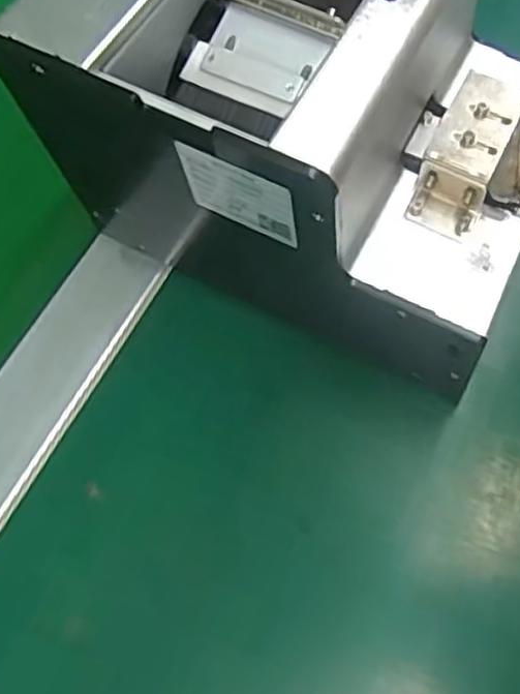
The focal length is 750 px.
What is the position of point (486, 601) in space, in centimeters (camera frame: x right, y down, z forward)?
(8.7, 9.3, 30.3)

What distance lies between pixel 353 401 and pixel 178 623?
0.10 meters

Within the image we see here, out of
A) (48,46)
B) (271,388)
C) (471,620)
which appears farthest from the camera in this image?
(271,388)

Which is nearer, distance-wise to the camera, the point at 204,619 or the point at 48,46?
the point at 48,46

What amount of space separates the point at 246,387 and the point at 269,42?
14.9 centimetres

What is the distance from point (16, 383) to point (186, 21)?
0.17 metres

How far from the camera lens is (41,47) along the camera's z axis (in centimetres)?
22.7

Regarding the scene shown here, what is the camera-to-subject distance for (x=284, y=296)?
1.089 feet

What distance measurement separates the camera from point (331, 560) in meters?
0.32

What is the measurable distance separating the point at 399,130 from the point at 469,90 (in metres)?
0.04

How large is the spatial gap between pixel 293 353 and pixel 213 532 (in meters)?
0.07

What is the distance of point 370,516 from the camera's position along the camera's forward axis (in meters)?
0.32

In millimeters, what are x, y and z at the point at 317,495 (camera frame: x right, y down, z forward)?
(25, 57, 326)

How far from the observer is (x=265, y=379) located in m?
0.34

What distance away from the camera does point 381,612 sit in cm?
31.1

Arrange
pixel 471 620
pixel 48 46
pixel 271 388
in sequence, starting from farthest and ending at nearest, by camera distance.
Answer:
pixel 271 388
pixel 471 620
pixel 48 46

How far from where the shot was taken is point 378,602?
0.31 m

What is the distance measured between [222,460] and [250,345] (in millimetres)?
47

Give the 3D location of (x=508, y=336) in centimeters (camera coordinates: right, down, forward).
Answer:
(11.1, -0.4, 33.3)

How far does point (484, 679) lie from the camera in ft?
0.97

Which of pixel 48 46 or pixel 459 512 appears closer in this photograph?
pixel 48 46

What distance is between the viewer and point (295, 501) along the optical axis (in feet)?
1.07
